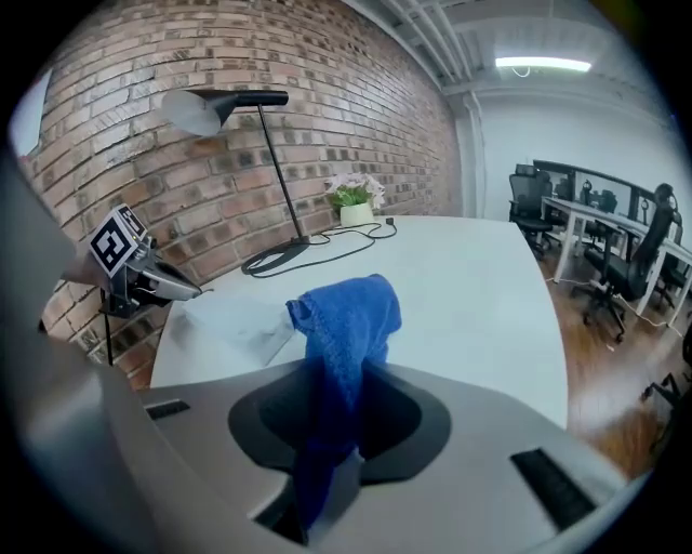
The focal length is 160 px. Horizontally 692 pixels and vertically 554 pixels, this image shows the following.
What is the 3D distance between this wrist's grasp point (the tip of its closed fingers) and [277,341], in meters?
0.079

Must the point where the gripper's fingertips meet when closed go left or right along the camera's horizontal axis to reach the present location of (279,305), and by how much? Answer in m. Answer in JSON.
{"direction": "left", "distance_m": 0.082}

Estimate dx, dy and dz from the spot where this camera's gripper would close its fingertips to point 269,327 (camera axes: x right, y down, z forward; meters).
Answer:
(-0.080, 0.008, 0.069)

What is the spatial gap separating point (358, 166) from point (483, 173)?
3.110 m

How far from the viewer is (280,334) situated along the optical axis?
0.162 metres

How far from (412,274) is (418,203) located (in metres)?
1.224

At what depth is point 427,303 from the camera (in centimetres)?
16.2

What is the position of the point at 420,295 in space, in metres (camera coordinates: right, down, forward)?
(0.087, 0.024, 0.177)

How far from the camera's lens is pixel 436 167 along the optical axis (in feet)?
4.562

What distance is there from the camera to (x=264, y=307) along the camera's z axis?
0.701 ft

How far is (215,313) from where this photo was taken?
0.723ft

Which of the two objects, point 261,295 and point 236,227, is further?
point 236,227

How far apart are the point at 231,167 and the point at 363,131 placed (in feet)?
2.093

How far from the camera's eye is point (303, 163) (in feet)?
1.599

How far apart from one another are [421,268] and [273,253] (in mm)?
386

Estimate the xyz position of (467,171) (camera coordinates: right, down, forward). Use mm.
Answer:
(2293, -1937, 2297)

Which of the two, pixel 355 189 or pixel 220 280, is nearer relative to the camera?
pixel 220 280

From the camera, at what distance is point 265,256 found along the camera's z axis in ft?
1.426

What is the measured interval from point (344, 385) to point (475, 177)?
3735mm

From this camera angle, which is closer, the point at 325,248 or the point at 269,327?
the point at 269,327

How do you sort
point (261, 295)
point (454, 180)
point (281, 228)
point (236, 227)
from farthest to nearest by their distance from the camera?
point (454, 180) > point (281, 228) > point (236, 227) > point (261, 295)

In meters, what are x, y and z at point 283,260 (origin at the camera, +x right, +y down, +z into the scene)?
(-0.141, -0.035, 0.363)

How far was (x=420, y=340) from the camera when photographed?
0.411 ft

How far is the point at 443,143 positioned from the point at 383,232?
86.48 inches

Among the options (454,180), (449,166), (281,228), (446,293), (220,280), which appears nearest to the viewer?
(446,293)

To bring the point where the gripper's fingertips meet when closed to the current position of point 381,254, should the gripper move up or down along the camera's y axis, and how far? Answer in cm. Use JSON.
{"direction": "up", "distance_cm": 9.2}

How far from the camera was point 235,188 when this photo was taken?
1.205 feet
